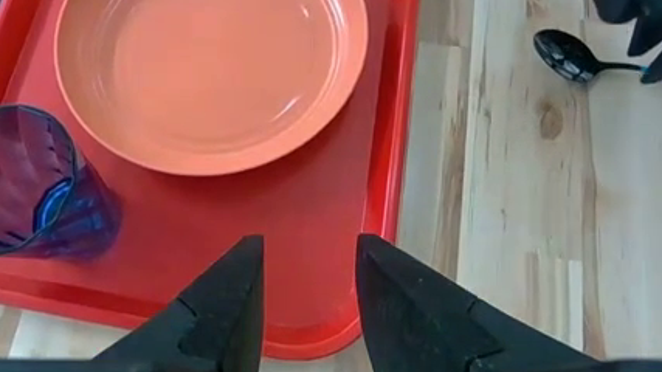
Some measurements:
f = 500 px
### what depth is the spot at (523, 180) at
I'd say 41 cm.

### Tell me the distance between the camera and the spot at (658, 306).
Close to 38 cm.

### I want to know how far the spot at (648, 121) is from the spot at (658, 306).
That's roughly 14 cm.

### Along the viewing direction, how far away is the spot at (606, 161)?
Maybe 41 cm.

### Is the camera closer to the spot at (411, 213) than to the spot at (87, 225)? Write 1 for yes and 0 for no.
0

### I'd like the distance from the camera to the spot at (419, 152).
Estimated at 41 cm.

